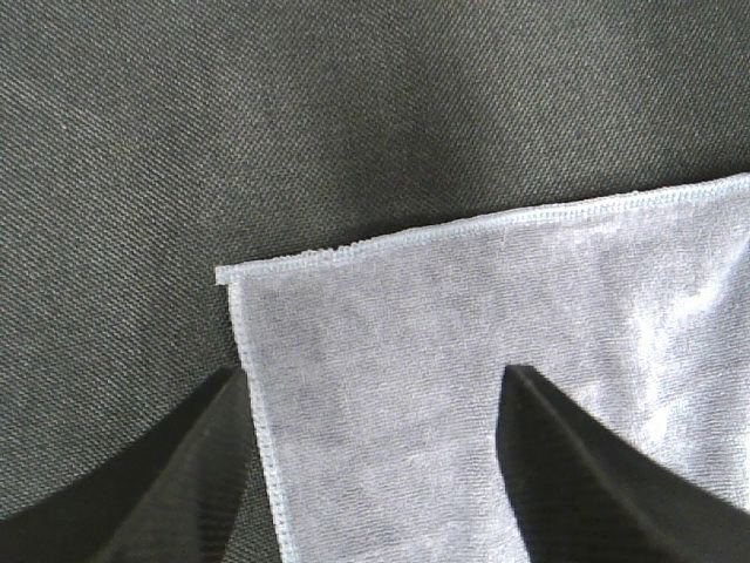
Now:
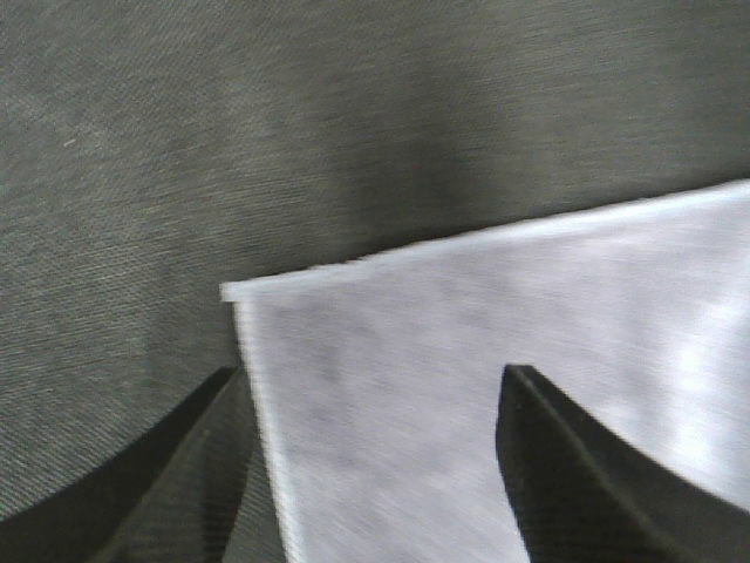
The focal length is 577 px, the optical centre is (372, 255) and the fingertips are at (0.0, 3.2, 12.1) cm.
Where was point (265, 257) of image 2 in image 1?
[257, 241]
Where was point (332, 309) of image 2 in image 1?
[320, 293]
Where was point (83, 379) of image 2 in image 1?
[76, 359]
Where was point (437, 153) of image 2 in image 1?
[427, 141]
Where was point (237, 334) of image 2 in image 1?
[227, 316]
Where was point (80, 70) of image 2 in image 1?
[79, 54]
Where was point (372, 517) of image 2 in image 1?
[355, 491]
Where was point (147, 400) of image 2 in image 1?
[138, 378]
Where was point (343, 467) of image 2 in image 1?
[326, 442]
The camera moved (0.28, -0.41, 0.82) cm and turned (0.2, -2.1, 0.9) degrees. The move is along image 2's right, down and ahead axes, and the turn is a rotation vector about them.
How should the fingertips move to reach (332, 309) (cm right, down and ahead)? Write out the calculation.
In image 1: (320, 293)
Lens distortion: small, but the point shifts too little to triangulate reliably
Depth by eye ≈ 18.8 cm
Right of the camera = (x - centre x) * depth / focal length = (332 - 372) * 18.8 / 577 = -1.3 cm
Down from the camera = (y - centre y) * depth / focal length = (309 - 255) * 18.8 / 577 = 1.8 cm
Offset = (right, down, depth) - fingertips = (-1.3, 1.8, 18.8) - (0.0, 3.2, 12.1) = (-1.3, -1.4, 6.7) cm
If I closed now, would that point be between the fingertips? no
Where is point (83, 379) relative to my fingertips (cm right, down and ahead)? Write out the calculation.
In image 1: (76, 359)
Lens distortion: small
Corrected for the turn = (76, 359) rotated by (-0.2, 2.1, -0.9) degrees = (104, 364)
Disparity in x = 104 - 83 = 21 px
Pixels from centre = 104 - 372 = -268 px
Depth = (focal length * move right - pixels from centre * move ahead) / disparity = (577 * 0.28 - (-268) * 0.82) / 21 = (161.56 - (-219.76)) / 21 = 381.32 / 21 = 18.2 cm
Right of the camera ≈ -9.0 cm
Down from the camera ≈ 3.8 cm
Offset = (right, down, depth) - fingertips = (-9.0, 3.8, 18.2) - (0.0, 3.2, 12.1) = (-9.0, 0.6, 6.1) cm
If I closed now, would that point be between the fingertips? no
